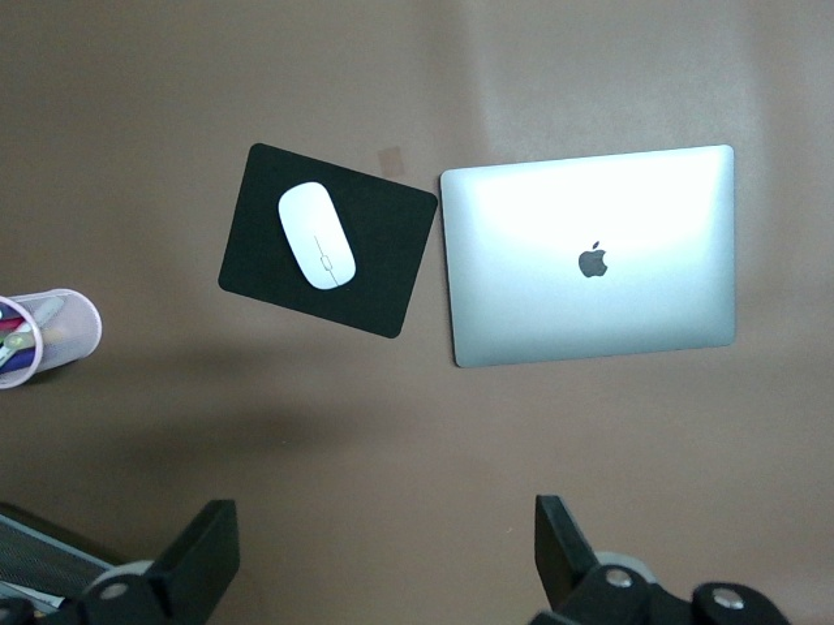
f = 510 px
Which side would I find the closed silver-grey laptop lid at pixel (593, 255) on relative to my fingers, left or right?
Right
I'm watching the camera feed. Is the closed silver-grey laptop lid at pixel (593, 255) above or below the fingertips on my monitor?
Above
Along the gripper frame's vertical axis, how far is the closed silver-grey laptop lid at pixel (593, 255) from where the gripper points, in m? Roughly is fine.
Up: 0.10 meters
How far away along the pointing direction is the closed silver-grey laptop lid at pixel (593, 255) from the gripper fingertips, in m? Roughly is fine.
0.38 meters
